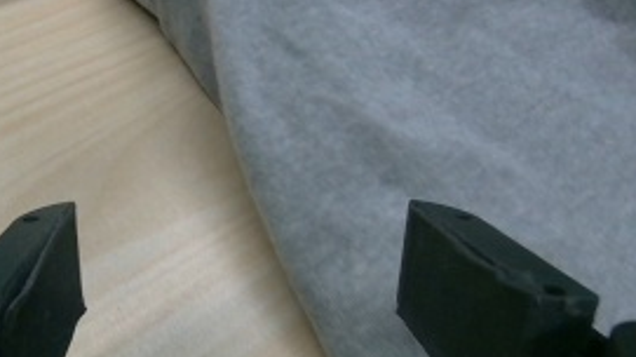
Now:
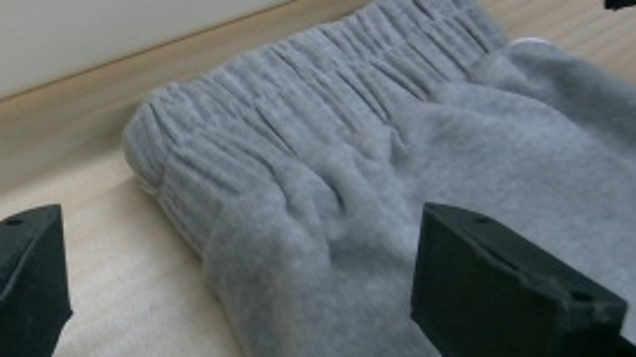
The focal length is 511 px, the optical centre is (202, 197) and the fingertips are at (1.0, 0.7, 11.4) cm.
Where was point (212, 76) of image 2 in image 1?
out of view
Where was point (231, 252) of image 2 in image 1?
out of view
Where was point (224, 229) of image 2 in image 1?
out of view
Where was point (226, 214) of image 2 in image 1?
out of view
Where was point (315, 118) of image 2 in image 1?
out of view
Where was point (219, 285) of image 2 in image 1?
[171, 24]
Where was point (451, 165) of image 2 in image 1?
out of view
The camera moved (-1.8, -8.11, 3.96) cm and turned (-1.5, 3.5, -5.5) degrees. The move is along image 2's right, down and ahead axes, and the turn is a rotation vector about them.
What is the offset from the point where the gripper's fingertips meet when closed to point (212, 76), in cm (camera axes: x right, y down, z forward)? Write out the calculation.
Same point in image 1: out of view, so can't triangulate
Depth ~ 14.5 cm
Right of the camera = (x - centre x) * depth / focal length = (212 - 202) * 14.5 / 511 = 0.3 cm
Down from the camera = (y - centre y) * depth / focal length = (76 - 197) * 14.5 / 511 = -3.4 cm
Offset = (right, down, depth) - fingertips = (0.3, -3.4, 14.5) - (1.0, 0.7, 11.4) = (-0.7, -4.1, 3.1) cm
Between the fingers? no
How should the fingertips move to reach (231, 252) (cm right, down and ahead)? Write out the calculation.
Same point in image 1: out of view, so can't triangulate
Depth ~ 11.2 cm
Right of the camera = (x - centre x) * depth / focal length = (231 - 202) * 11.2 / 511 = 0.6 cm
Down from the camera = (y - centre y) * depth / focal length = (252 - 197) * 11.2 / 511 = 1.2 cm
Offset = (right, down, depth) - fingertips = (0.6, 1.2, 11.2) - (1.0, 0.7, 11.4) = (-0.4, 0.5, -0.2) cm
Between the fingers? yes
